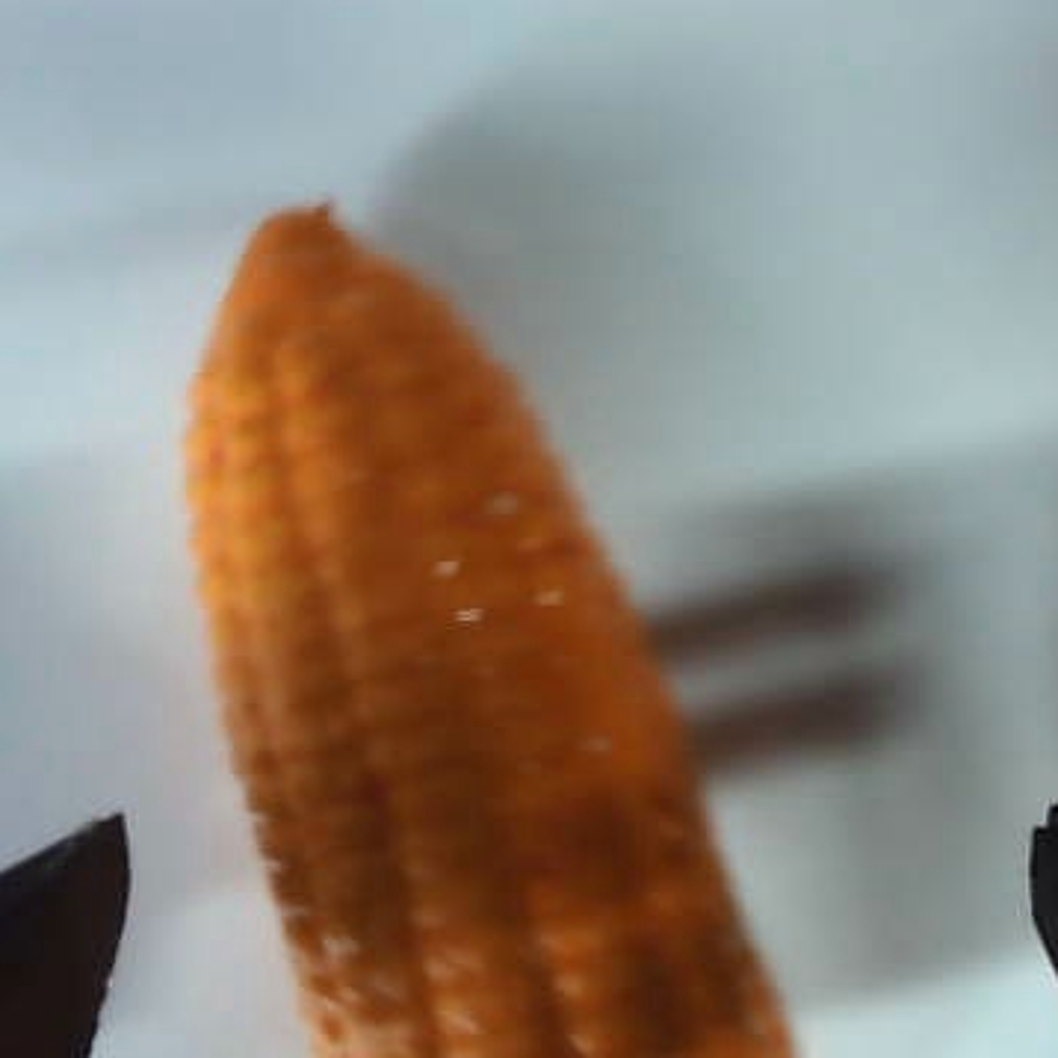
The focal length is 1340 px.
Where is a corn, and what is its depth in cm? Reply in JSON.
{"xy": [509, 855], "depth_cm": 10.4}
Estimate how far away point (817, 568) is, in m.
0.165
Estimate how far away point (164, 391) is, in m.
0.155
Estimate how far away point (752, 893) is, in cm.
16.5
